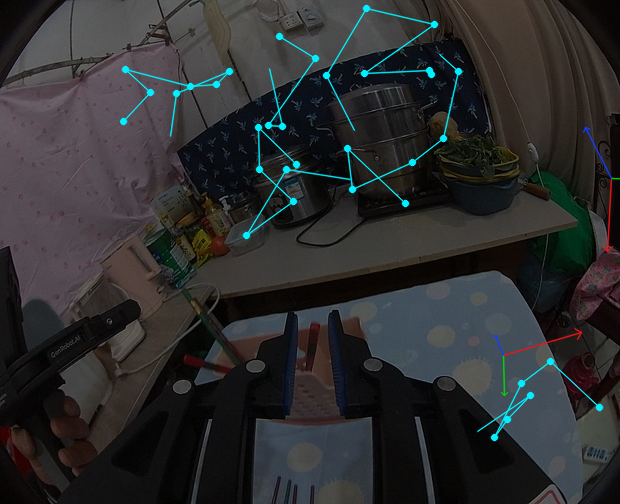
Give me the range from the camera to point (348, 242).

24.9 in, roughly.

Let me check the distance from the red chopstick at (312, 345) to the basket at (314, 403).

It comes to 4.9 in.

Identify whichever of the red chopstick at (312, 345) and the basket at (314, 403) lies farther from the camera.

I'd go with the basket.

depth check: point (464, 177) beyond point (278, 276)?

No

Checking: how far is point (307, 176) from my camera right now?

Estimated at 30.3 in.

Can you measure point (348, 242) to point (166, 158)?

I'd say 38.5 in.

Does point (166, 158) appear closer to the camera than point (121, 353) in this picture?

No

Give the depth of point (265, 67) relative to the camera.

That's 32.9 in.

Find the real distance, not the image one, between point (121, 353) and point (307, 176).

It's about 31.5 in.

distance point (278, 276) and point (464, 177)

approx 20.9 in

